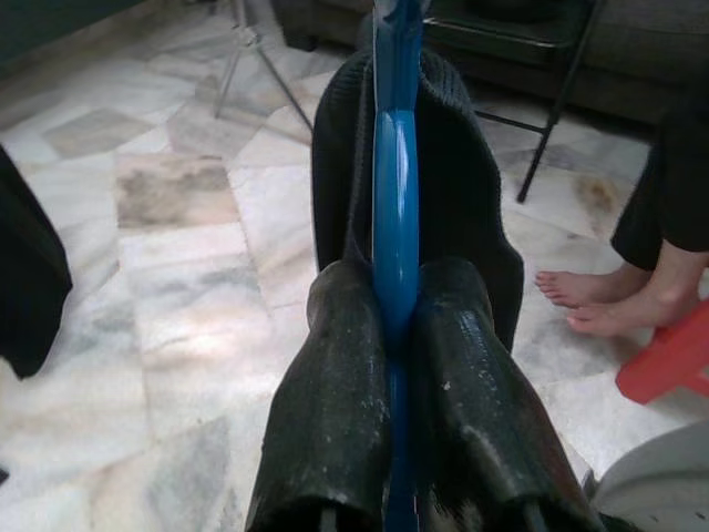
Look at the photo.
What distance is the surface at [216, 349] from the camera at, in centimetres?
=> around 92.2 centimetres
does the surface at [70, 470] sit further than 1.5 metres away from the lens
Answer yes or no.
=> no
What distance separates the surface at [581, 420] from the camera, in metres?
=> around 0.841 metres
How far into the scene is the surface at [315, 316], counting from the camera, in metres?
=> around 0.079 metres
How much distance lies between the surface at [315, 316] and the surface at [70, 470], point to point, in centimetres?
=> around 92.1 centimetres
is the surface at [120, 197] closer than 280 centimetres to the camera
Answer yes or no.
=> yes
